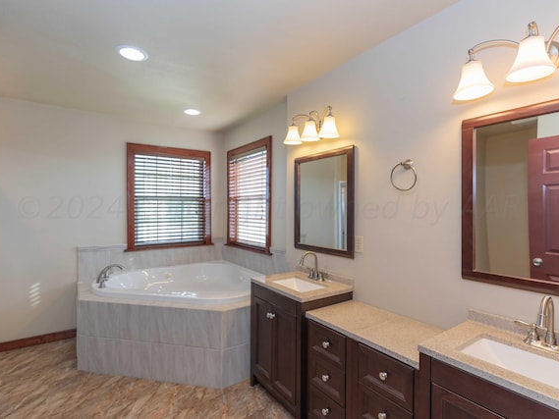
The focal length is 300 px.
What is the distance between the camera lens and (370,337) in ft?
5.16

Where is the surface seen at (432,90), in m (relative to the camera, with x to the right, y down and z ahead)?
(0.87, -0.68, 1.76)

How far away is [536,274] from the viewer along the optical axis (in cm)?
139

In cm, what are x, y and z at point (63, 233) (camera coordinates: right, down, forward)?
(-237, 26, 326)

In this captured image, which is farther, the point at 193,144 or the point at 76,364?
the point at 193,144

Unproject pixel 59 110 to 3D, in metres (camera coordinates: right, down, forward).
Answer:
(-2.38, -1.07, 3.20)

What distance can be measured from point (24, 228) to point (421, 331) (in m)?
3.70

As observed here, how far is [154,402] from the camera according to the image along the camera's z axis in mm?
2227

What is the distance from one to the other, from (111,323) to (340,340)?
203cm

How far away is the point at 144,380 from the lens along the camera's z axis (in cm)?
252

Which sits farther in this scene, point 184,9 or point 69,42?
point 69,42

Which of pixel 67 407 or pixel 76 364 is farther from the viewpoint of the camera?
pixel 76 364

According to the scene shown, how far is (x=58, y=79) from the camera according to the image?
248 cm

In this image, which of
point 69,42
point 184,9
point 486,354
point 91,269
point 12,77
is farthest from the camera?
point 91,269

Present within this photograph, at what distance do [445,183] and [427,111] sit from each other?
43 cm

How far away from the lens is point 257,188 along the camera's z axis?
3595 mm

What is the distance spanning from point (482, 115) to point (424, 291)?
1000 mm

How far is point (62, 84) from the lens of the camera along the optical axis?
8.47ft

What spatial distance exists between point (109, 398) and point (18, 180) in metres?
2.34

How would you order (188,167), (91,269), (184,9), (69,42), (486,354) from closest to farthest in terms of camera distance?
(486,354), (184,9), (69,42), (91,269), (188,167)

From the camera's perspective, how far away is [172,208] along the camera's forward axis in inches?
157

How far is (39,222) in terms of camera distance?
3.12 m

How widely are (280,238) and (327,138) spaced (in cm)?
124
